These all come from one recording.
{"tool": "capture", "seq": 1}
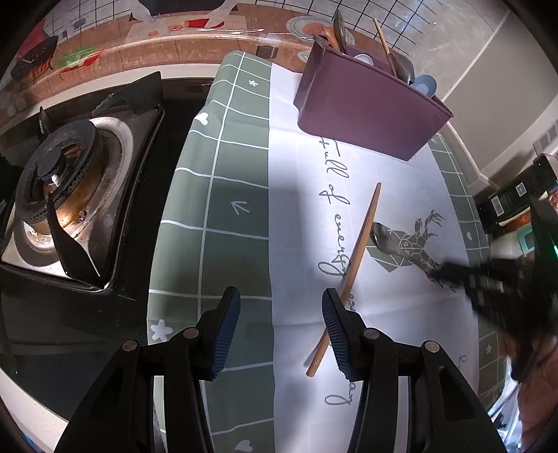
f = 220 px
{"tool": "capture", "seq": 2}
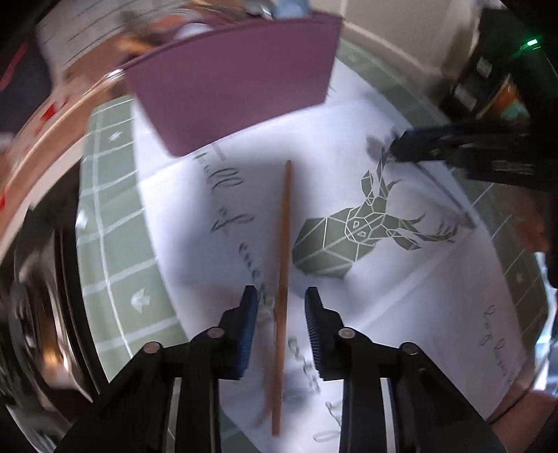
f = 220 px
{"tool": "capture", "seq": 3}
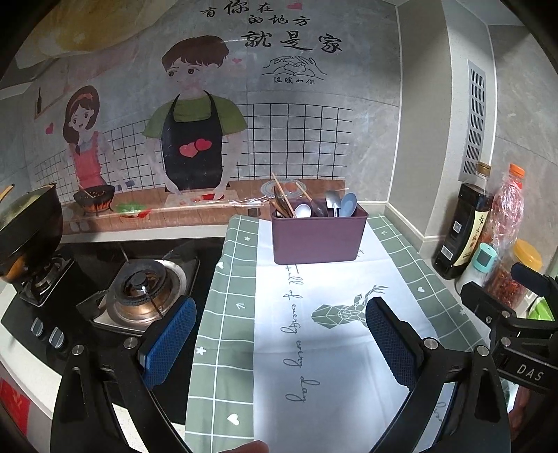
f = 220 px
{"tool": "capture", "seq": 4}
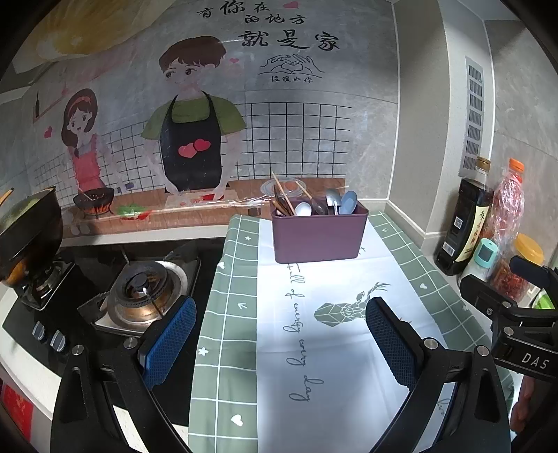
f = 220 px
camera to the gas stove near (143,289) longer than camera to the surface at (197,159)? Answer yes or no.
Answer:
no
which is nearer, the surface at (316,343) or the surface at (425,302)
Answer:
the surface at (316,343)
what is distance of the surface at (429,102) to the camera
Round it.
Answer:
32 centimeters
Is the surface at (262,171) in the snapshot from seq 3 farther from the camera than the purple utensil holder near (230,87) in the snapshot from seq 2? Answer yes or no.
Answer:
yes
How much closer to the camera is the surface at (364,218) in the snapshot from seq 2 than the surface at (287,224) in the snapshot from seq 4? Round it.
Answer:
22 centimeters
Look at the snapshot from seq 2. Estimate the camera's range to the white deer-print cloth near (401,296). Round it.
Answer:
14 centimeters
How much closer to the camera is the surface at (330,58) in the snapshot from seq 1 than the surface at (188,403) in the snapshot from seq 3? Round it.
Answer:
4 centimeters
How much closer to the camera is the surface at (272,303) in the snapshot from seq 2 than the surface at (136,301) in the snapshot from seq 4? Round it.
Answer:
15 centimeters
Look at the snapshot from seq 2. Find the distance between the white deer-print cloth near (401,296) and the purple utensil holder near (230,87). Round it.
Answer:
21 centimeters
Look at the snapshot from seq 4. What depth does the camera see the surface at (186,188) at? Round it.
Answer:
53 centimeters
